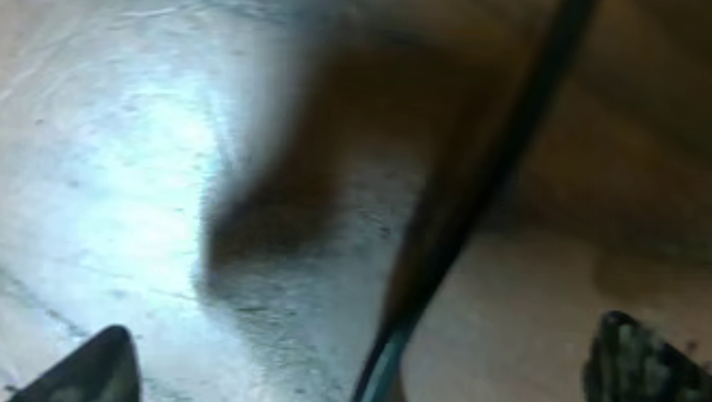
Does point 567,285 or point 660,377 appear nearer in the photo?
point 660,377

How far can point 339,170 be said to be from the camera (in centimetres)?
10.6

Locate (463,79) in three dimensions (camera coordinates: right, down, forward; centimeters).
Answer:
(1.5, -1.8, 10.0)

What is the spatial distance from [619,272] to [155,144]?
0.073 metres

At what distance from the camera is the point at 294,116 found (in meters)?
0.104

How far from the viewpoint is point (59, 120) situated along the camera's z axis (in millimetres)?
107

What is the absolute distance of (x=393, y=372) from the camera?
117 millimetres

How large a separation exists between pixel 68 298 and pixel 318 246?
0.141 feet

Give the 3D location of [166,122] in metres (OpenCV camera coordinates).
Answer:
(-0.029, -0.012, 0.106)

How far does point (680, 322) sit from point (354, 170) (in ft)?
0.181

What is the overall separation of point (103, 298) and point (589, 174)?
0.079 meters

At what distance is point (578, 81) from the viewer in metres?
0.099

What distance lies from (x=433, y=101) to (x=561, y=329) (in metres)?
0.041

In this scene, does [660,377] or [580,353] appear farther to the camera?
[580,353]

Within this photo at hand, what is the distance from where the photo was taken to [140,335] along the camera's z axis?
4.65 inches

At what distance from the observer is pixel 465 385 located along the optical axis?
117 mm

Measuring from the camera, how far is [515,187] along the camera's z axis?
4.13 inches

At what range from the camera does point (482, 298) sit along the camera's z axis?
111 mm

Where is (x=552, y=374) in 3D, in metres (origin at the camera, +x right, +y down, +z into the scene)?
(0.031, 0.027, 0.115)

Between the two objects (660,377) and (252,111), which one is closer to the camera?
(660,377)
